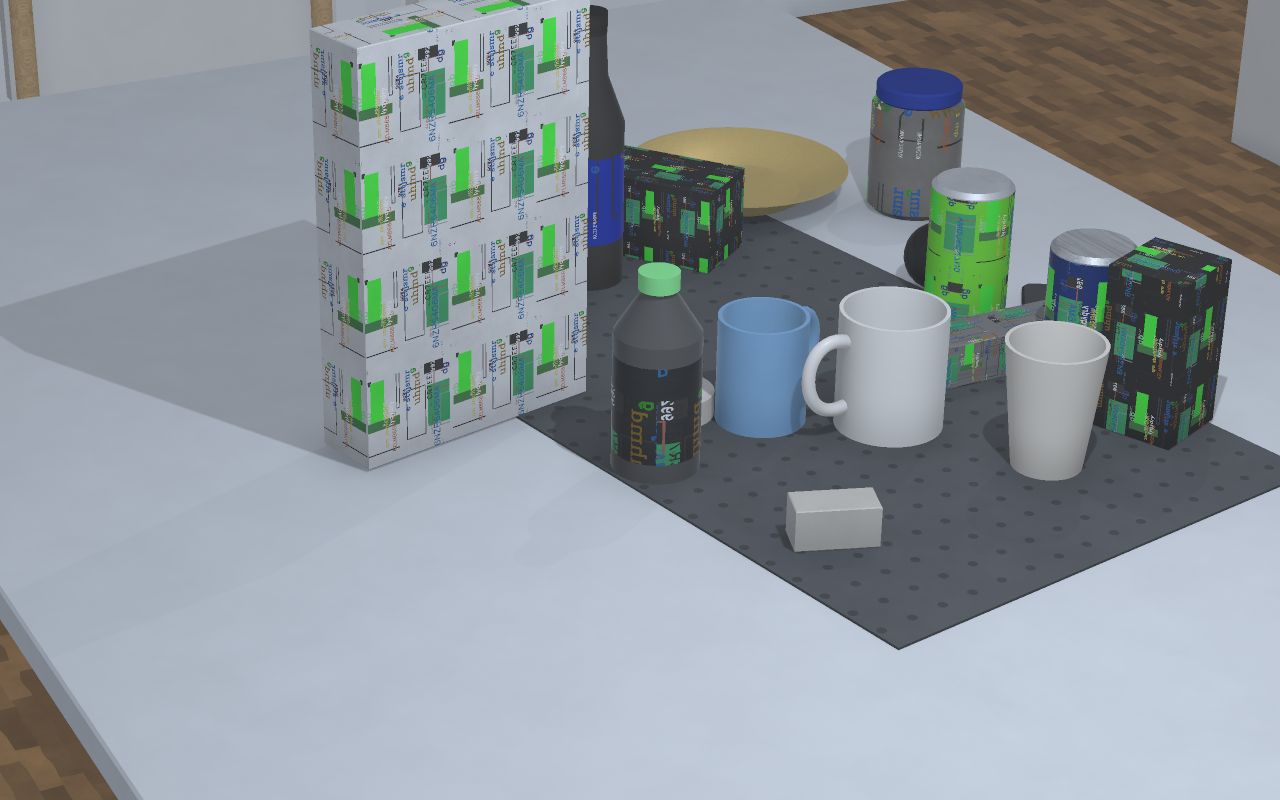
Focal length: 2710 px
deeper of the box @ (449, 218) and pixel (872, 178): pixel (872, 178)
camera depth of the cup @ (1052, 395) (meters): 1.91
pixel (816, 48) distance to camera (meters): 2.81
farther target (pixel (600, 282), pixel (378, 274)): pixel (600, 282)
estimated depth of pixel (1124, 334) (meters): 1.98
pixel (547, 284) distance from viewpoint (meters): 2.00
